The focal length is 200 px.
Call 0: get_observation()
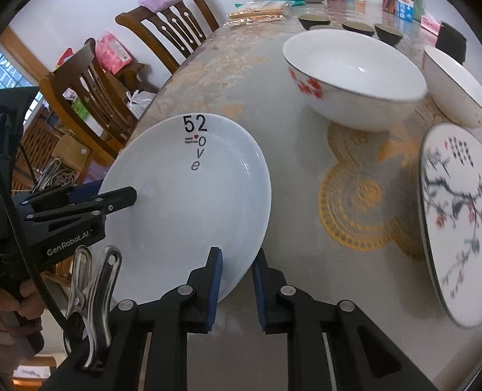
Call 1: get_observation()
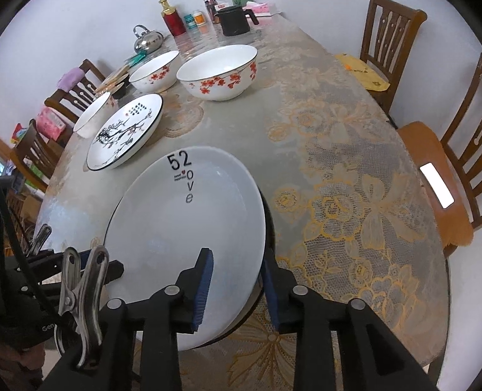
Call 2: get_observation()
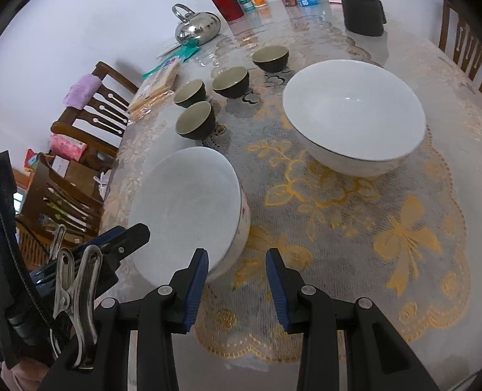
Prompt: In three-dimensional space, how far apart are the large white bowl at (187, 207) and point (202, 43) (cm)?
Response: About 56.3 cm.

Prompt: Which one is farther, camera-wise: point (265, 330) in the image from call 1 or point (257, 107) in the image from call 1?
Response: Point (257, 107) in the image from call 1.

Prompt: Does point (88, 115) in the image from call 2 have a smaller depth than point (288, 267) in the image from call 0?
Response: No.

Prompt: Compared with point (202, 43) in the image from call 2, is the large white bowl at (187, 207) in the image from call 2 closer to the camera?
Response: Yes.

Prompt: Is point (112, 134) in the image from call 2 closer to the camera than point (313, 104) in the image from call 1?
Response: No.

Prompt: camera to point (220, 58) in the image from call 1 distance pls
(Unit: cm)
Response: About 27.6 cm.

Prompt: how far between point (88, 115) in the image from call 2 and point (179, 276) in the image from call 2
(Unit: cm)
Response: About 89.0 cm.

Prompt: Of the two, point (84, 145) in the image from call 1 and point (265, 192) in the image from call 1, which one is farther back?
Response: Point (84, 145) in the image from call 1.

